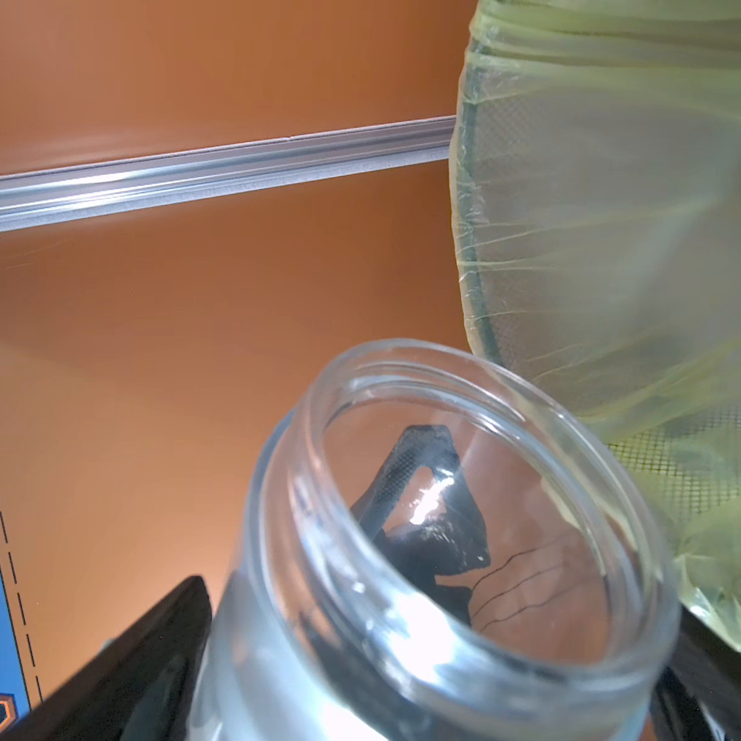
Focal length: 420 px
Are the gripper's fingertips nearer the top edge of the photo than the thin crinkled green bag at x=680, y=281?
No.

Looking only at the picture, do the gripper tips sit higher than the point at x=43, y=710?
Yes.

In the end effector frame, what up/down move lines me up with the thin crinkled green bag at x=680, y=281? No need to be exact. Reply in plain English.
The up/down offset of the thin crinkled green bag at x=680, y=281 from the tool axis, in the end effector's frame, is 2 cm up.

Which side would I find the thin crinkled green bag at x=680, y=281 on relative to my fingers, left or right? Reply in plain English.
Measured against the claw, the thin crinkled green bag at x=680, y=281 lies right.

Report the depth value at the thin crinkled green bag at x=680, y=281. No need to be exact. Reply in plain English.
From the lens, the thin crinkled green bag at x=680, y=281 is about 24 cm away.

